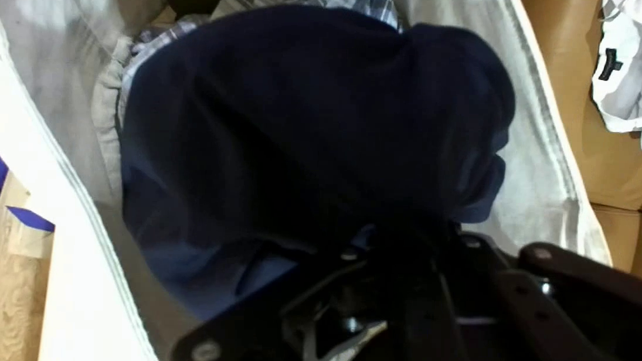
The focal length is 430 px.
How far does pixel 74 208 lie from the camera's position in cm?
19.6

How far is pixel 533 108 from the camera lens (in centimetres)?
24.7

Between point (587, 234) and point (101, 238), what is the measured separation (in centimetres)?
25.9

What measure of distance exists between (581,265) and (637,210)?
110.8cm

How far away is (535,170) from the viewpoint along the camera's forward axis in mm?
263

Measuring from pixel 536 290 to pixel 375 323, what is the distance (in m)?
0.047

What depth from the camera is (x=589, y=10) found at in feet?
2.336

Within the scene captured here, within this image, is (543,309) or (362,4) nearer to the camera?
(543,309)

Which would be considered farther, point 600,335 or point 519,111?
point 519,111

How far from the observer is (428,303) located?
9.3cm

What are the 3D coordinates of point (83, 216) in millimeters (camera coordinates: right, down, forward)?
(-103, 16, 191)

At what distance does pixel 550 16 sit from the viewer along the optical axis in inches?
28.75

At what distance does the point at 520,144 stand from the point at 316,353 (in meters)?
0.209

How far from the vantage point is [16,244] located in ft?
2.805

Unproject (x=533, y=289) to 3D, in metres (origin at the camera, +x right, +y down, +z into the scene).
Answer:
(0.049, 0.025, 0.096)

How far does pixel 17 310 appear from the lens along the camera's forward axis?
89.9 cm

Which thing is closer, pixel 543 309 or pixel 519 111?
pixel 543 309

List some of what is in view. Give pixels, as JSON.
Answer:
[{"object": "black clothing", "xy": [314, 125]}]
